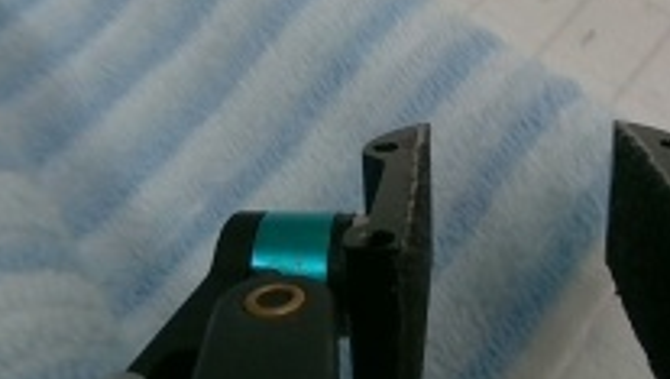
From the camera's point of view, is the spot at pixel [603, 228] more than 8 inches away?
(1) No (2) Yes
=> 1
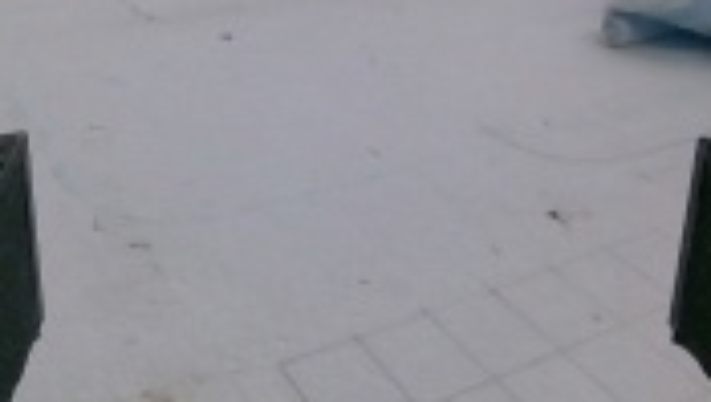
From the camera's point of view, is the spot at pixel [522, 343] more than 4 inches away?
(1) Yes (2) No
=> 1
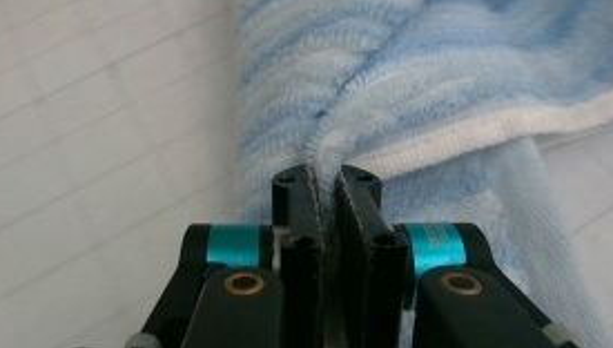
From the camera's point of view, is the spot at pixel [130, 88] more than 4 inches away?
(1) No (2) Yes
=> 2
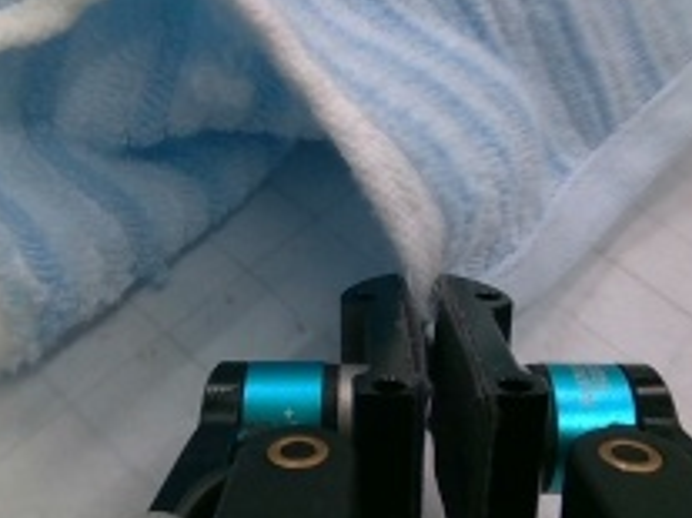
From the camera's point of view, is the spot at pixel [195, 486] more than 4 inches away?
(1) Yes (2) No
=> 2
